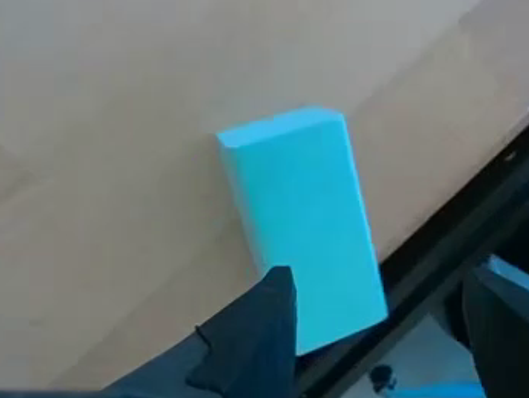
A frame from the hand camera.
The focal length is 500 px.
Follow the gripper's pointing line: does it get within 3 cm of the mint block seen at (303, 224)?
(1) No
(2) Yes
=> 2
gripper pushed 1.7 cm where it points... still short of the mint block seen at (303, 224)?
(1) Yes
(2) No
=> 1
